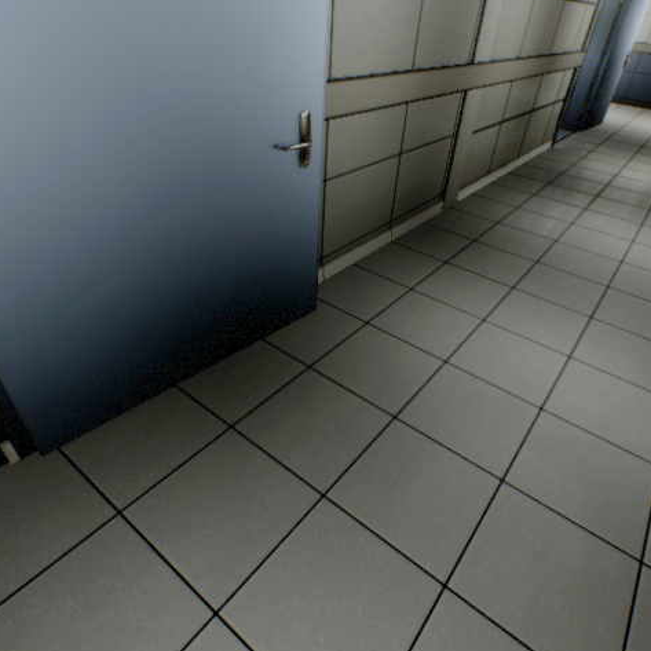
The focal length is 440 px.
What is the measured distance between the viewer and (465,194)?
4239mm

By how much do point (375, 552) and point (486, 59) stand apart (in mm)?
3576

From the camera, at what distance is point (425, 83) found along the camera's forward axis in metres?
2.80

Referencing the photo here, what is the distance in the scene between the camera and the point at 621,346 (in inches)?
95.9

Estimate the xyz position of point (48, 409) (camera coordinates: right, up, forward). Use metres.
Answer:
(-0.98, -0.30, 1.62)

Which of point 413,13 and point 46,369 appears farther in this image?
point 413,13

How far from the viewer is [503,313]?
2653 mm

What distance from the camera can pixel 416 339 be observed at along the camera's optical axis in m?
2.41

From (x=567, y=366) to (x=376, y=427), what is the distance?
1.15m

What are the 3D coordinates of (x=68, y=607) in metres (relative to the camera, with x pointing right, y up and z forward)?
(-0.75, -0.82, 1.31)

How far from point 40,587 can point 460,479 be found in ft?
4.72

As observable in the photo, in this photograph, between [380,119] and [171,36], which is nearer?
[171,36]

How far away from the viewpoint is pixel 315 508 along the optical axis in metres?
1.58

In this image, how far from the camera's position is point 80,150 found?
1322 millimetres

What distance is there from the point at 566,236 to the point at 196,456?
3.41m

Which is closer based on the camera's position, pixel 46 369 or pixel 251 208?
pixel 46 369

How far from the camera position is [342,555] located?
1452 mm

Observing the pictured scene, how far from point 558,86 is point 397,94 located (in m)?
3.86

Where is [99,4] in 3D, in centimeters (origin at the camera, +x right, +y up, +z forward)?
(-59, 84, 120)

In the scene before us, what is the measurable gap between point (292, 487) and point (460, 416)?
824 millimetres

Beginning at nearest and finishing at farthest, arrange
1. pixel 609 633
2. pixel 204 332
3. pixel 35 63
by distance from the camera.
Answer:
pixel 35 63
pixel 609 633
pixel 204 332

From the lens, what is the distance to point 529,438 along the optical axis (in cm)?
188

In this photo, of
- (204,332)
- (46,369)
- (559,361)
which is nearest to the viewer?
(46,369)
